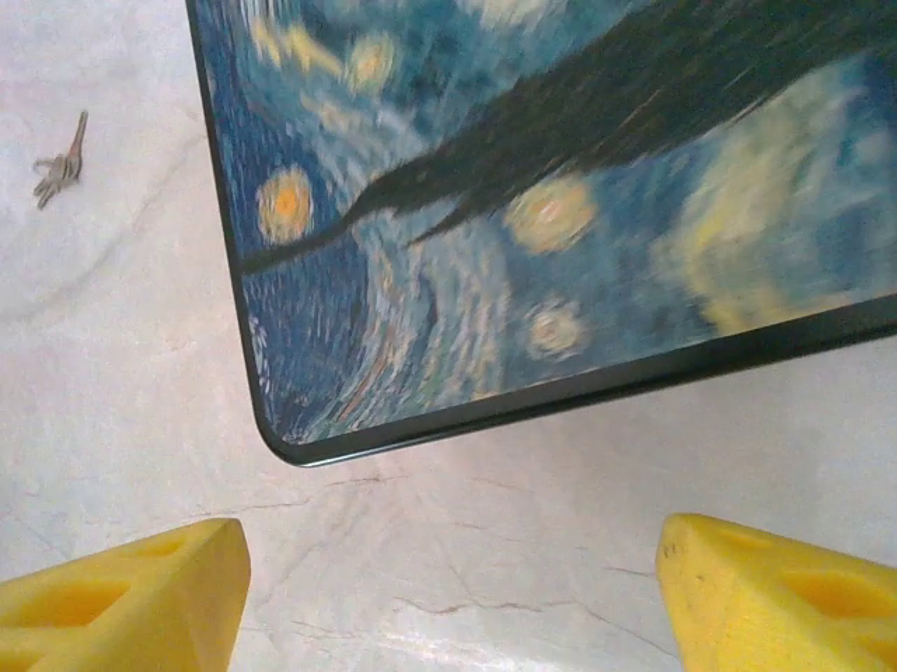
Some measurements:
In the pointing direction, the distance still to close between the jaws and the key near (60, 167) is 10.3 in.
Seen from the wrist camera, the key near (60, 167) sits off the gripper axis vertically, at 0.8 in up.
Relative to the gripper, the key near (60, 167) is on the left.
